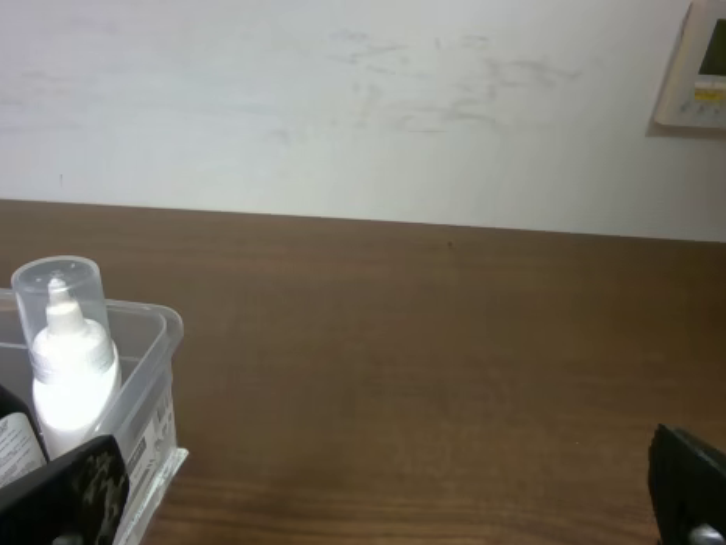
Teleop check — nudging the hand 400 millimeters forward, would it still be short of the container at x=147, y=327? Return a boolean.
False

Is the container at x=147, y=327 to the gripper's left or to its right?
Looks like left.

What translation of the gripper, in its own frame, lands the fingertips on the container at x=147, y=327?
It's 110 millimeters to the left, 56 millimeters down and 147 millimeters forward.

